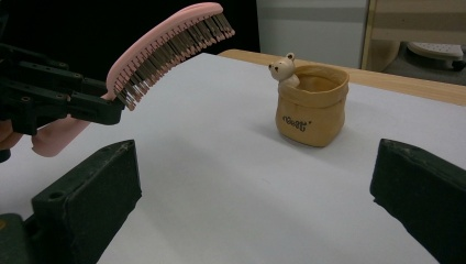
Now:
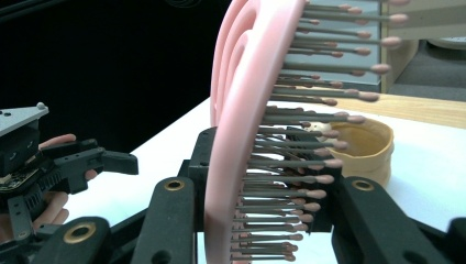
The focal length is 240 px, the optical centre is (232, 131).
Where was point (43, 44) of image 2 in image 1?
out of view
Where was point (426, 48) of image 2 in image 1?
[405, 54]
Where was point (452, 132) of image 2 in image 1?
[403, 97]
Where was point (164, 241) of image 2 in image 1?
on the gripper
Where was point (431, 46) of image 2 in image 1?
[409, 53]
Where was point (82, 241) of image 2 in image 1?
on the gripper
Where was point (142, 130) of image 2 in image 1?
hidden
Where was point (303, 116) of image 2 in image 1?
moved
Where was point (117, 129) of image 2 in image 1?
hidden
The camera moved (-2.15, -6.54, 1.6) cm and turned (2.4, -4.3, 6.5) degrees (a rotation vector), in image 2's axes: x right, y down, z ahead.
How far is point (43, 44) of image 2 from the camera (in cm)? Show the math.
Match in image 1: out of view, so can't triangulate
Depth ≈ 92.2 cm
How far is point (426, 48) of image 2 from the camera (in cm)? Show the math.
Match in image 1: (405, 54)
Lens distortion: small
With the camera's turn undone = (405, 54) rotated by (-2.4, 4.3, -6.5) degrees = (421, 40)
Disparity in y = 40 - 48 = -8 px, too small to triangulate
Depth ≈ 164.4 cm
